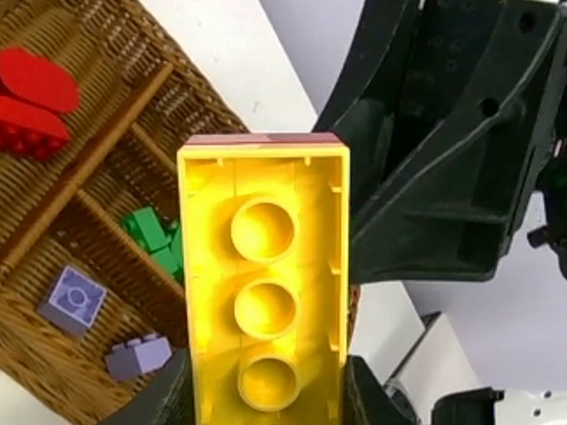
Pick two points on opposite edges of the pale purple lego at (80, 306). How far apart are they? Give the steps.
Real size ≈ 3.2 cm
Opposite edges: (53, 289), (96, 316)
Size in the image = √((96 − 53)² + (316 − 289)²) = 51 px
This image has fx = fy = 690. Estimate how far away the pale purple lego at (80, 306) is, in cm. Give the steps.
Depth = focal length × real size / size in the image = 690 × 3.2 / 51 = 43.3 cm
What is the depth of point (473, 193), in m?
0.24
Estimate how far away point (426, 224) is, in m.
0.24
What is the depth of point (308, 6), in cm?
83.5
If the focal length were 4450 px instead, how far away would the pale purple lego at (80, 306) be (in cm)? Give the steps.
Depth = focal length × real size / size in the image = 4450 × 3.2 / 51 = 279.2 cm
